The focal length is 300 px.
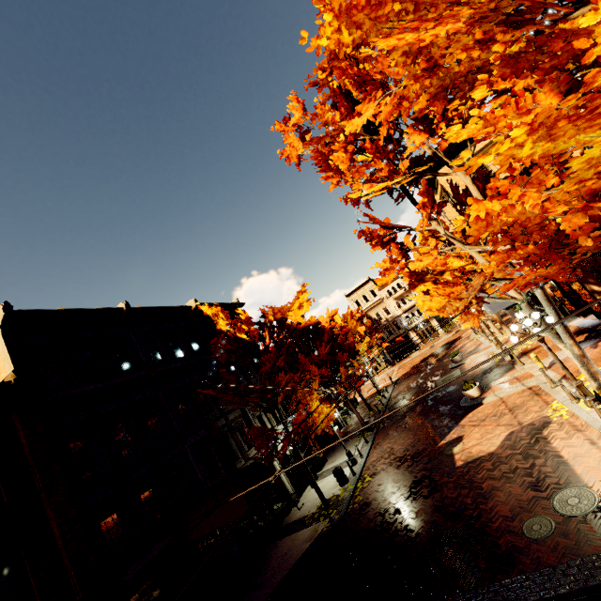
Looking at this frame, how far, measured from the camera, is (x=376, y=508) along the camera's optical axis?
12.5 meters

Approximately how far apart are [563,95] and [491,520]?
1008cm

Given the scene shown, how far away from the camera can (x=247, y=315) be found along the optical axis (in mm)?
14633

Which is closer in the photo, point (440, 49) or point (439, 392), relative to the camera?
point (440, 49)

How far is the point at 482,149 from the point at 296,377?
2012 centimetres

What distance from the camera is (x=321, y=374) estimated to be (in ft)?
73.3

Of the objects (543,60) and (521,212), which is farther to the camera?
(521,212)

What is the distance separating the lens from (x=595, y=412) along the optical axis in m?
9.55

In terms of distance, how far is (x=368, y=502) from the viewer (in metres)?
13.3

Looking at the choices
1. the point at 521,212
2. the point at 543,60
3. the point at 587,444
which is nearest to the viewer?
the point at 543,60

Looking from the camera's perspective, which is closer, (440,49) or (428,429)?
(440,49)

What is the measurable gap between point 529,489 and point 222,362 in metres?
13.2

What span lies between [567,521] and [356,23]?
34.6 ft

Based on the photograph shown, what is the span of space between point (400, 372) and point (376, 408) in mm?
13207

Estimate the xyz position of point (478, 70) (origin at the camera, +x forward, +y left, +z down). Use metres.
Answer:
(3.40, -2.01, -2.60)

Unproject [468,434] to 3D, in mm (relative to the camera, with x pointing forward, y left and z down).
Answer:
(13547, -7557, 6033)

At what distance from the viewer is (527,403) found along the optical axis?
1294 cm

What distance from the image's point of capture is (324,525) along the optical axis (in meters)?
13.4

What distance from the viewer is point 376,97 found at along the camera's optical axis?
495cm

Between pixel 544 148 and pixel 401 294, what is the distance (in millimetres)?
50055

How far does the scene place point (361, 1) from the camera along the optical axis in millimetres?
2732

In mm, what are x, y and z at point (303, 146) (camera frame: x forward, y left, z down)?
(13305, -146, -6839)

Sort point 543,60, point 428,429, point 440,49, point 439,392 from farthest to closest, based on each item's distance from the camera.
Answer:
point 439,392 → point 428,429 → point 440,49 → point 543,60
